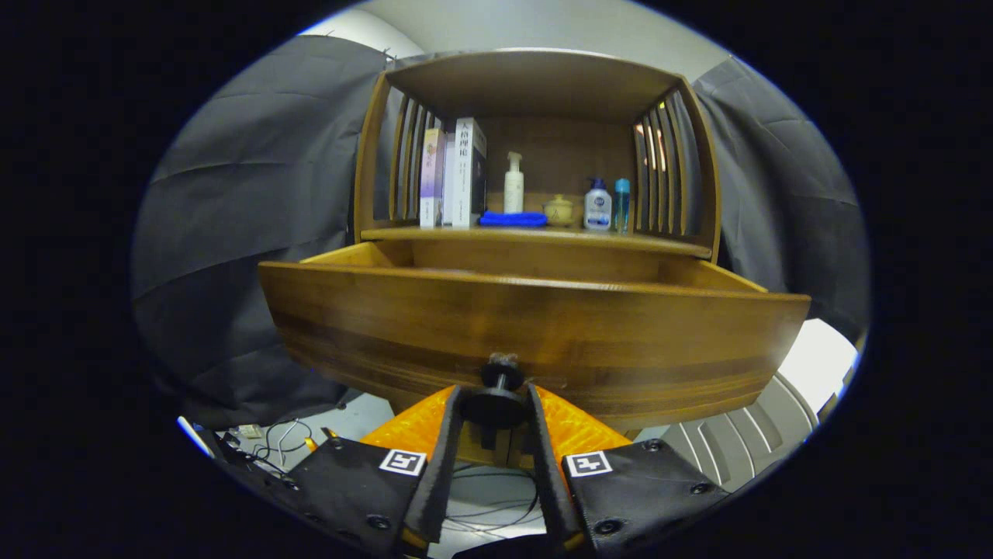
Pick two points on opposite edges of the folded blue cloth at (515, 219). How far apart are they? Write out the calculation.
Physical size ≈ 13.4 cm
Edge pixels: (479, 218), (547, 220)
Size in pixels = √((547 − 479)² + (220 − 218)²) = 68 px
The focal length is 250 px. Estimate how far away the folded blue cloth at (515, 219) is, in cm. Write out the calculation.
Distance = focal length × physical size ÷ size in pixels = 250 × 13.4 ÷ 68 = 49.3 cm
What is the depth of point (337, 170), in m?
0.725
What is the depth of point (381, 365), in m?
0.178
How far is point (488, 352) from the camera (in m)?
0.156
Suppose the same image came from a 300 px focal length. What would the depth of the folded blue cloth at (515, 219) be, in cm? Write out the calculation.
Distance = focal length × physical size ÷ size in pixels = 300 × 13.4 ÷ 68 = 59.1 cm
